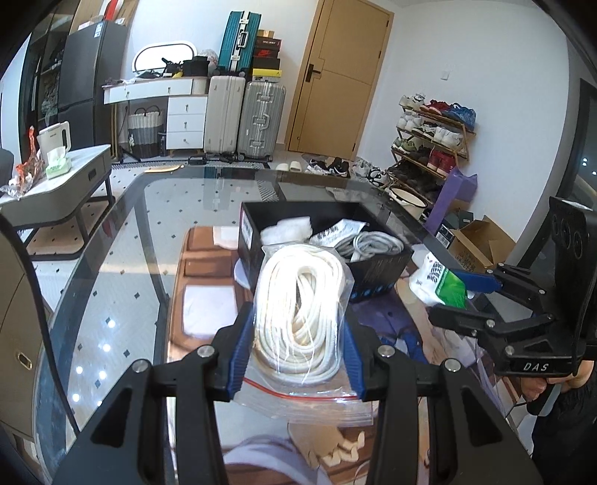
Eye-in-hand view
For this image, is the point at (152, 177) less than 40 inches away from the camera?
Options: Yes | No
Yes
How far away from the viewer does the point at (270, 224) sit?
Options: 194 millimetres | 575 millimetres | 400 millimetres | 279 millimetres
279 millimetres
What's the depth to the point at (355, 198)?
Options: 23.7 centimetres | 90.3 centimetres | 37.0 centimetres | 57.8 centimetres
57.8 centimetres
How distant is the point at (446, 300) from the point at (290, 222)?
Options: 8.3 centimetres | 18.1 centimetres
18.1 centimetres
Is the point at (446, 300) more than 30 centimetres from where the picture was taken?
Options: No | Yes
No
